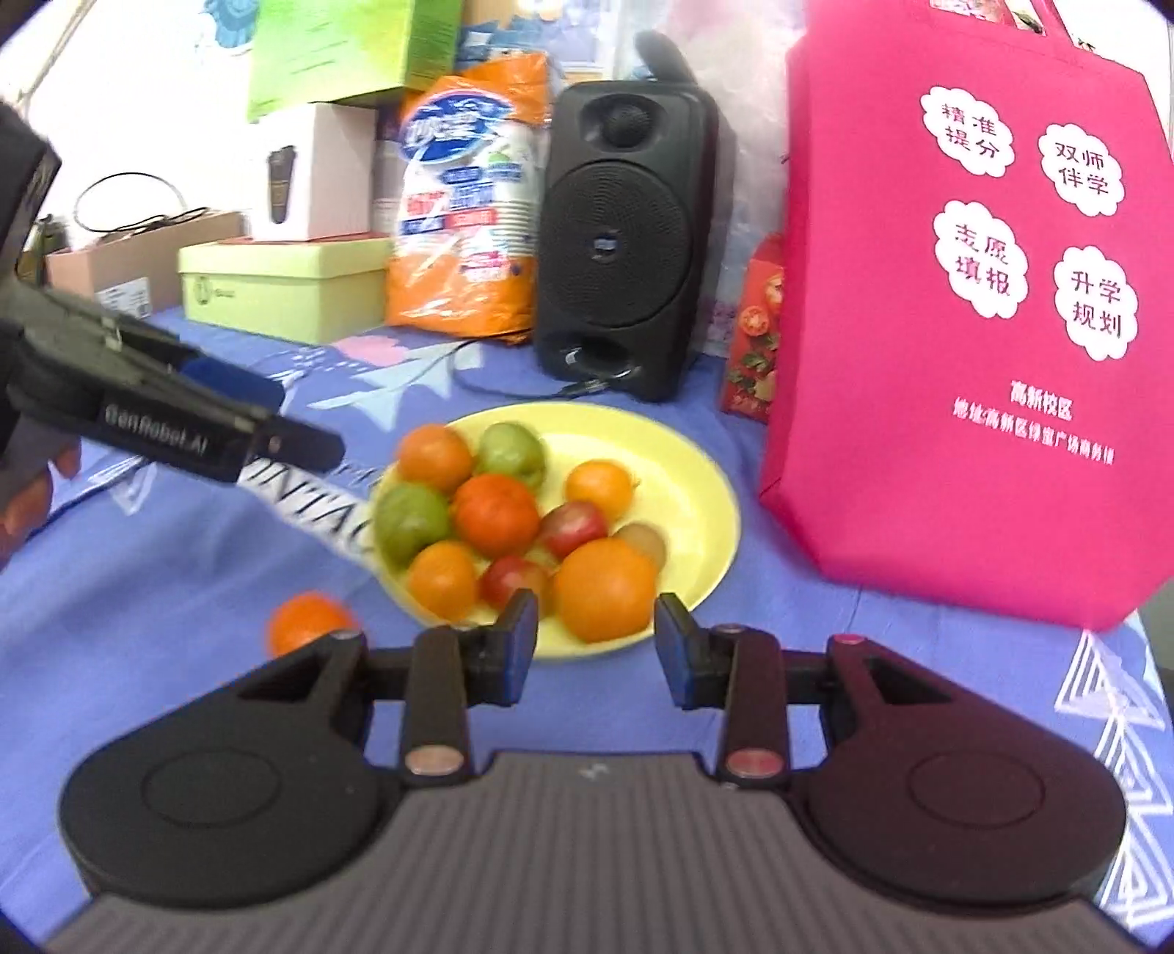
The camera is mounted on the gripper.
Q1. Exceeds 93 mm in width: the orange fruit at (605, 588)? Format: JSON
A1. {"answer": false}

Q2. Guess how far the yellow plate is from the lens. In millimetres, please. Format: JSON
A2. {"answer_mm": 293}

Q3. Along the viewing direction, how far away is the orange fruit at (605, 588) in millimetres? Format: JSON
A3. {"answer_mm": 204}

